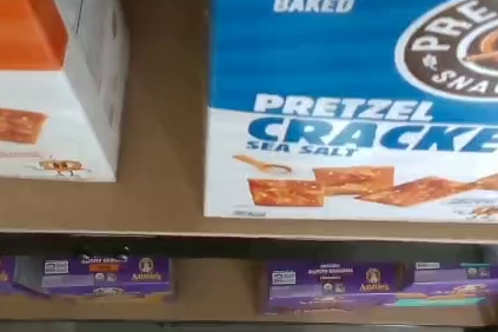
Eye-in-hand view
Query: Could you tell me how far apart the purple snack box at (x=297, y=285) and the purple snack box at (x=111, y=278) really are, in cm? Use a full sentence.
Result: The segment joining the purple snack box at (x=297, y=285) and the purple snack box at (x=111, y=278) has a length of 20.5 cm.
